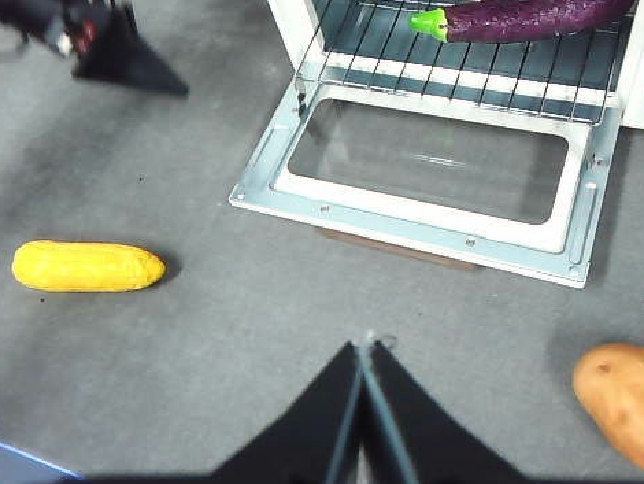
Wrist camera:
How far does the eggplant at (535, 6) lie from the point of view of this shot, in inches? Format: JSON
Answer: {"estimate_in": 17.8}
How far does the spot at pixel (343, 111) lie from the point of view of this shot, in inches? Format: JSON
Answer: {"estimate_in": 23.5}
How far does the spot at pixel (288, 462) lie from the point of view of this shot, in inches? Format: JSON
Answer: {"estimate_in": 3.2}
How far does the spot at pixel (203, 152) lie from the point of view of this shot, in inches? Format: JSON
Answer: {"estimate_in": 24.1}
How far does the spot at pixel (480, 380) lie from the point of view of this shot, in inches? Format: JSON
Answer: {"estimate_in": 17.8}
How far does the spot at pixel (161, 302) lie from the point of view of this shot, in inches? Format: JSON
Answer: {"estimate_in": 21.5}
